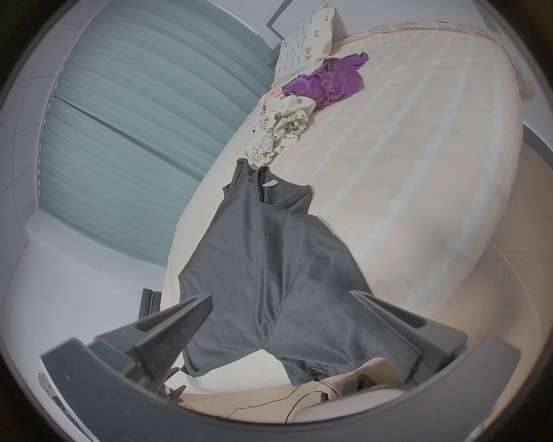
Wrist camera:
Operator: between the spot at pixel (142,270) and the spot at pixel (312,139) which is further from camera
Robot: the spot at pixel (142,270)
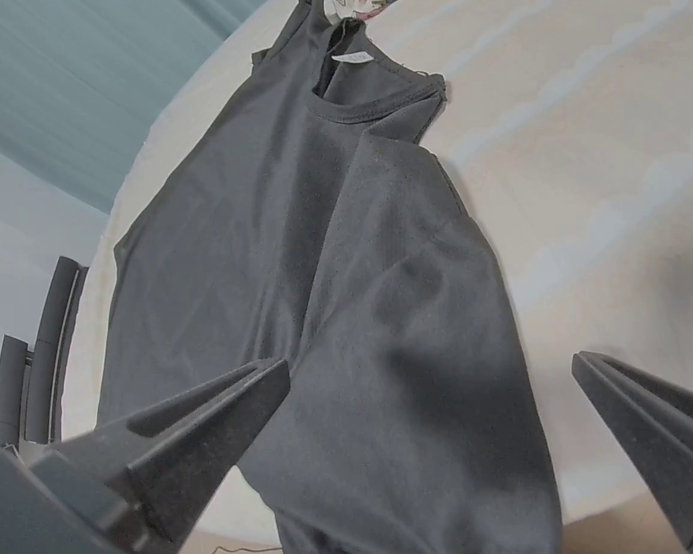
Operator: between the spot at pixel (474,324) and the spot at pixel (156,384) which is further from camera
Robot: the spot at pixel (156,384)
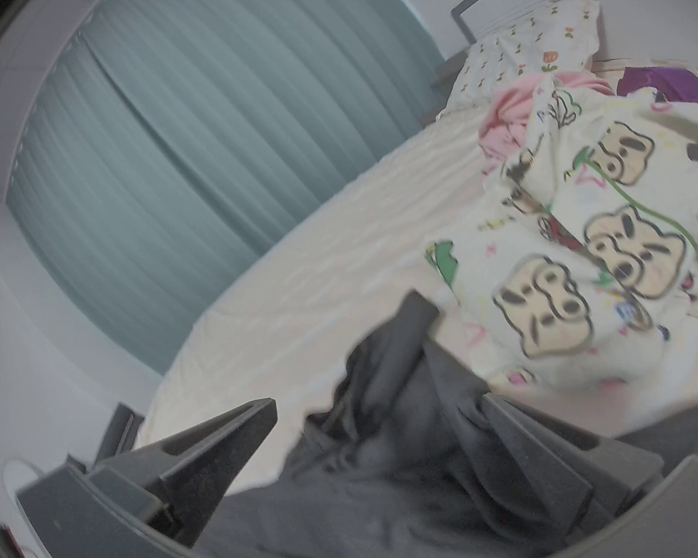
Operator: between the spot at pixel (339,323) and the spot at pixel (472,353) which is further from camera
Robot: the spot at pixel (339,323)
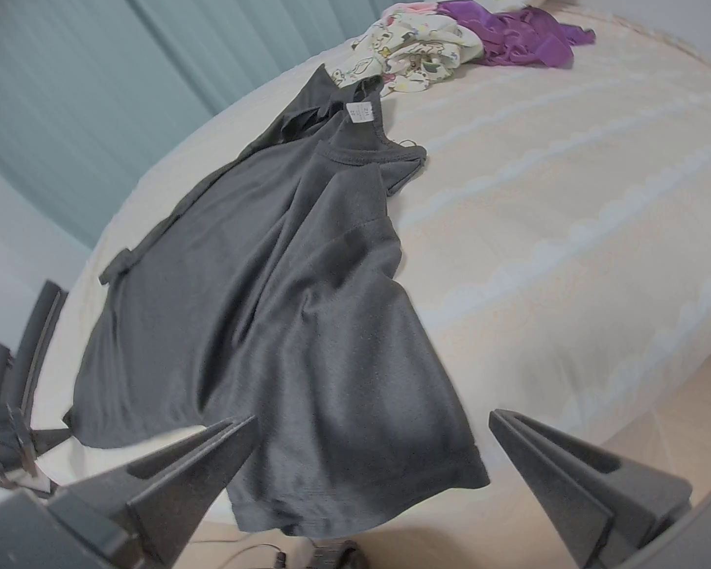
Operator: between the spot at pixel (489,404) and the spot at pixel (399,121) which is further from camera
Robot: the spot at pixel (399,121)
